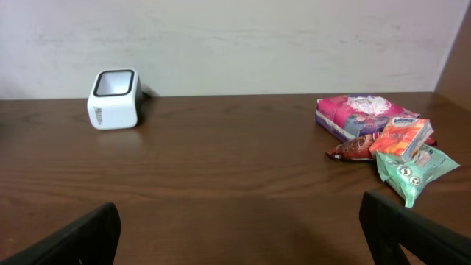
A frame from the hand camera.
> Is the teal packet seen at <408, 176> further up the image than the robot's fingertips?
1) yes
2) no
1
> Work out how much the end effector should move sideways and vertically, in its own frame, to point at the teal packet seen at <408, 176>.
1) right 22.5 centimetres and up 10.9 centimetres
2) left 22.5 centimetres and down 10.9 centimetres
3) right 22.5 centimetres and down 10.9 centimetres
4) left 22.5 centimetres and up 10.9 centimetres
3
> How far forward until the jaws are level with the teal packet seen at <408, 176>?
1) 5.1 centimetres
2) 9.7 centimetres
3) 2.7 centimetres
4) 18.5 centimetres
4
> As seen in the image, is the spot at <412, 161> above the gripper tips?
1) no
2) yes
2
